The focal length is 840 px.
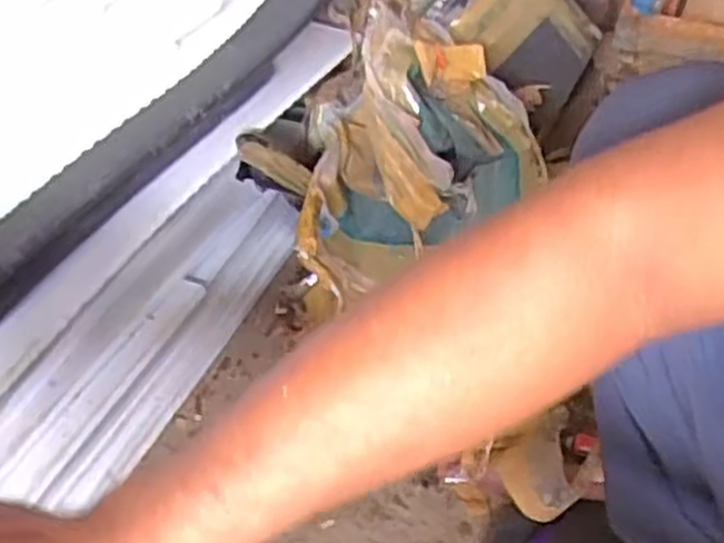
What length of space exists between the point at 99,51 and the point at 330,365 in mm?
584

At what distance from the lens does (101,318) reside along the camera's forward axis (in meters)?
0.858

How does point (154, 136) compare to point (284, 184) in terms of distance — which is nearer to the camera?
point (154, 136)

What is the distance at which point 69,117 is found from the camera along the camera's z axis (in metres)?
0.869

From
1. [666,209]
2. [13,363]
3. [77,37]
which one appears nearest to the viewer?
[666,209]

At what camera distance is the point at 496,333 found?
0.340m

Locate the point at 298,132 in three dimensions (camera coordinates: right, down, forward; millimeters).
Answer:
(-73, -164, 1016)

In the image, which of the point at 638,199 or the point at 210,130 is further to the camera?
the point at 210,130

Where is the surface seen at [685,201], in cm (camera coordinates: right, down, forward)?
(12.8, -2.7, 32.0)

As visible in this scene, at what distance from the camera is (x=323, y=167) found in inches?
35.27

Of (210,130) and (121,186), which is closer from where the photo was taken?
(121,186)

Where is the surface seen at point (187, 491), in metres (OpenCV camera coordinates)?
(-0.066, 0.085, 0.335)

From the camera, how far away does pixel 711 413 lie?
455mm

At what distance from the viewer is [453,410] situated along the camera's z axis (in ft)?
1.167

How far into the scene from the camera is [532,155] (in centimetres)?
89.5

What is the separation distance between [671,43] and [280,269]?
1.752 feet

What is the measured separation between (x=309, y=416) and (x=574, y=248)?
5.02 inches

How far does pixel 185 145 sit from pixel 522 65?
40.8 cm

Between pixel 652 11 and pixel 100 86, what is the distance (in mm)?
630

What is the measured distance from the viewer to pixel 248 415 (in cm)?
34.5

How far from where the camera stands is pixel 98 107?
34.30 inches

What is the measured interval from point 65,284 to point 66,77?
0.217 meters

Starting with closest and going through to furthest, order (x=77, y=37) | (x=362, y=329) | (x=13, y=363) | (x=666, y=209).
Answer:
(x=666, y=209) → (x=362, y=329) → (x=13, y=363) → (x=77, y=37)
